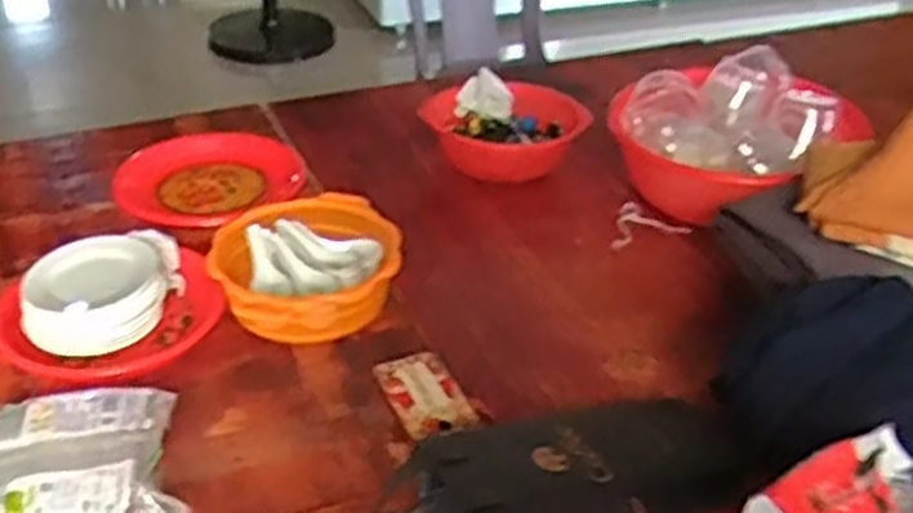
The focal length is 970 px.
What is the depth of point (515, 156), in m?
1.369
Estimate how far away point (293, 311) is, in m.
1.089
